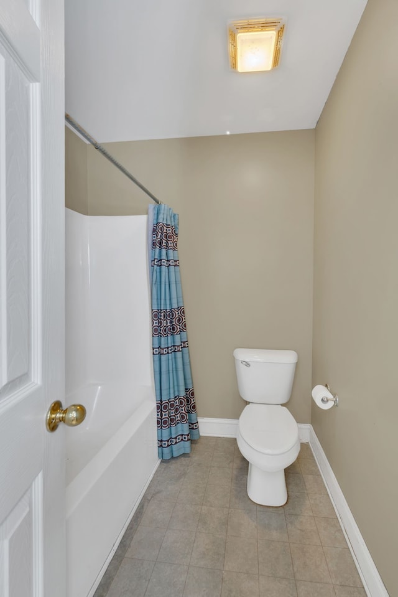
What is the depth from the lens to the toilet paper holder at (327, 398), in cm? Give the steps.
Edge pixels: (325, 384), (325, 403)
True size parallel to the image plane ≈ 10.8 cm
Size in the image = 403 − 384 = 19 px
Focal length ≈ 320 px
Depth = focal length × true size ÷ size in the image = 320 × 10.8 ÷ 19 = 181.9 cm
